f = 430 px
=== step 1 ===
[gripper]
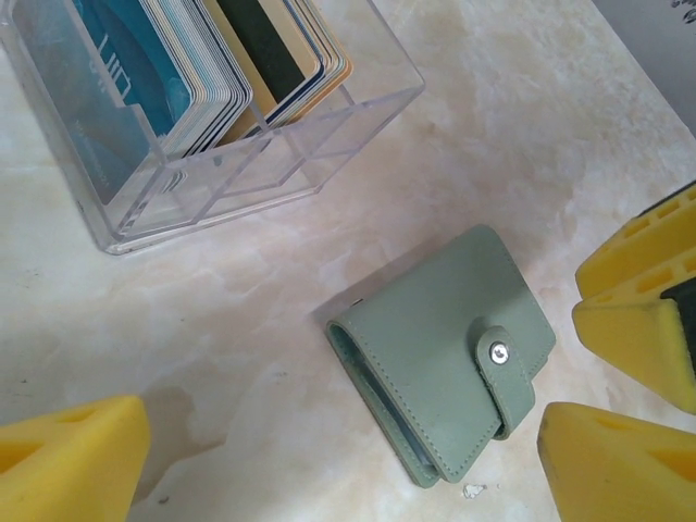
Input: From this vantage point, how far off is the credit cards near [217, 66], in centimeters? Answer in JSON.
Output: {"estimate_cm": 13.0}
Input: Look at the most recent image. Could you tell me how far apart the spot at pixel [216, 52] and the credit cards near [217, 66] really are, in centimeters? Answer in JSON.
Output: {"estimate_cm": 0.7}
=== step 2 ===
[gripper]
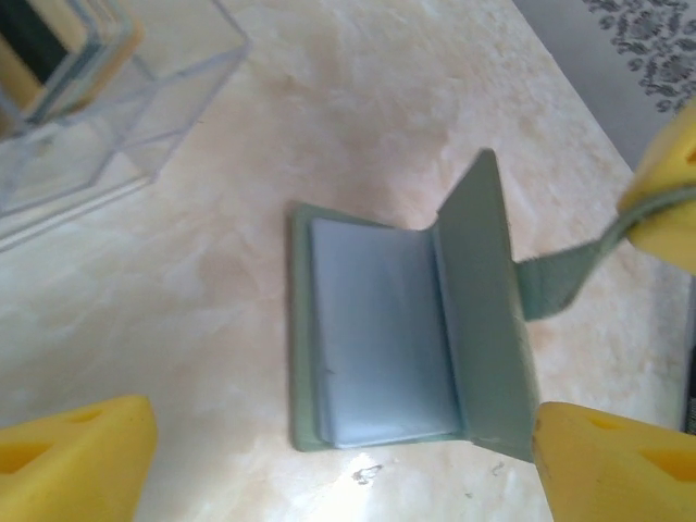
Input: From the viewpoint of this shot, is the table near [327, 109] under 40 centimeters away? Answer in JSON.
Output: {"estimate": true}
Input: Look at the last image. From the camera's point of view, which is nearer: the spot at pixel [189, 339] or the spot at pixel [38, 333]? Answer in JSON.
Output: {"estimate": "spot at pixel [38, 333]"}
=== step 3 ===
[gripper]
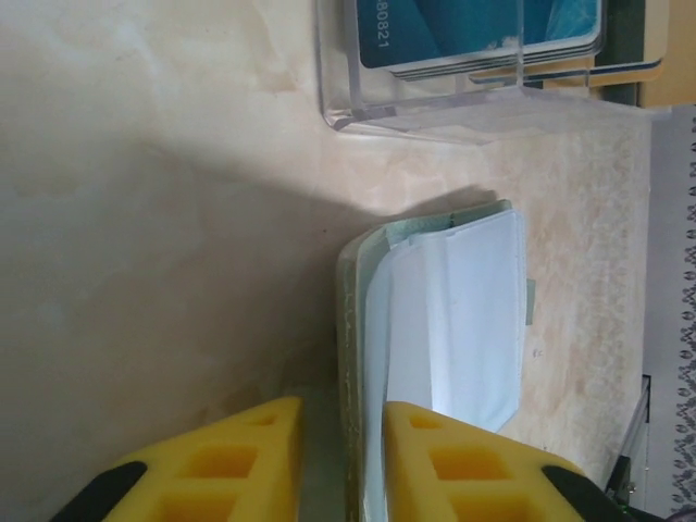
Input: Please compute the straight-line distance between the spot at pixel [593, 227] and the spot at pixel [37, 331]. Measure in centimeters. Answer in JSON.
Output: {"estimate_cm": 37.4}
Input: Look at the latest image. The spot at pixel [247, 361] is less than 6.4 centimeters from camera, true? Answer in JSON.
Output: {"estimate": false}
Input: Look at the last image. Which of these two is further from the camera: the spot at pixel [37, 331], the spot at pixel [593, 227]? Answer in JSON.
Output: {"estimate": "spot at pixel [593, 227]"}
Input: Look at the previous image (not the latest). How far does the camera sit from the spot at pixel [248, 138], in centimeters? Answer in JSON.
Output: {"estimate_cm": 20.1}
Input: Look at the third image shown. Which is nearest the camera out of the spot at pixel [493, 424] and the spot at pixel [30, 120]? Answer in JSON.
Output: {"estimate": "spot at pixel [30, 120]"}
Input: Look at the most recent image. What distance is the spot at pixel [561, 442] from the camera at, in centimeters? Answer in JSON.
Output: {"estimate_cm": 31.0}
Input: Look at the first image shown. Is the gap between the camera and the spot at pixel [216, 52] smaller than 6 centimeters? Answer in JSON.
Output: {"estimate": false}
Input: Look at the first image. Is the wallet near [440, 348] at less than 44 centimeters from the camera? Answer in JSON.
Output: {"estimate": true}
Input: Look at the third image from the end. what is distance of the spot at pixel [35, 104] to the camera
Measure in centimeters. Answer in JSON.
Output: {"estimate_cm": 15.8}
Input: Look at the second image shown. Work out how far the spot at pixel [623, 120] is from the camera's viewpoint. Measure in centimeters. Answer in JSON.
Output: {"estimate_cm": 51.9}
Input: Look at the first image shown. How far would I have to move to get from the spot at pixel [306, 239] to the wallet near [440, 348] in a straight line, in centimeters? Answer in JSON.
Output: {"estimate_cm": 7.3}
